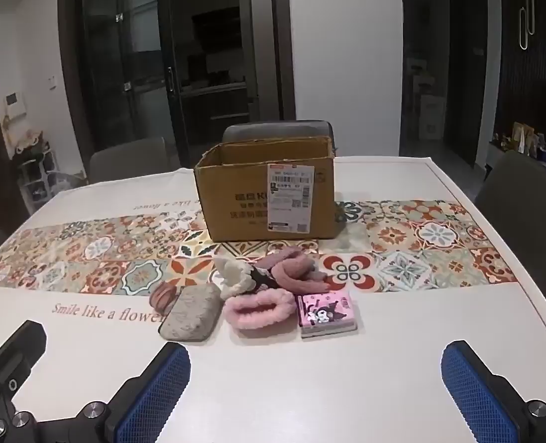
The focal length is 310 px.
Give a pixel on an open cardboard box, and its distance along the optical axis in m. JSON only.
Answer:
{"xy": [269, 195], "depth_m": 0.506}

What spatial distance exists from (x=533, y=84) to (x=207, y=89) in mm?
3483

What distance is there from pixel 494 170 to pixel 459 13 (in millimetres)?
3164

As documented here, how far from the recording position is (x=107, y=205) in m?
0.84

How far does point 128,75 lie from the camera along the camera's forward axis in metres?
1.71

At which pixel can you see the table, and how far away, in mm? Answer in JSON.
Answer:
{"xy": [310, 408], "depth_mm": 277}

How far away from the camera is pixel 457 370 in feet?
0.26

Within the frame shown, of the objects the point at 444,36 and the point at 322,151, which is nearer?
the point at 322,151

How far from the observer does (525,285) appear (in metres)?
0.36

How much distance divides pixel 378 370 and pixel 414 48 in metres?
4.29

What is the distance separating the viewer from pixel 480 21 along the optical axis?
196.9 centimetres

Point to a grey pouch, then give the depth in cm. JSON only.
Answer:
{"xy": [190, 311], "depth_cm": 40.3}

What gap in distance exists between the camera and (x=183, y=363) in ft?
0.32

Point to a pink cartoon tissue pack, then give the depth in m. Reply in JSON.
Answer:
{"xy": [328, 314], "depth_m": 0.356}

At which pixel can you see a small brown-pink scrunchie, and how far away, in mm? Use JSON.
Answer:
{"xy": [163, 297], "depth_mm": 434}

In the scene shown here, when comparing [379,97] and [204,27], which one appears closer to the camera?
[379,97]

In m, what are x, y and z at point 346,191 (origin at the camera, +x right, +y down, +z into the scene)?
(0.169, -0.071, 0.702)

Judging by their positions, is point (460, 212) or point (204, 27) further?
point (204, 27)

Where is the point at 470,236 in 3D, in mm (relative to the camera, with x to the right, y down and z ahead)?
(372, 21, 495)

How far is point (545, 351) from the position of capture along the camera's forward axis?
10.08 inches

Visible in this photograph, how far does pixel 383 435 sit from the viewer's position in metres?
0.23

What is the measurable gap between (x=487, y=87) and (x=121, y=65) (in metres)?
2.95
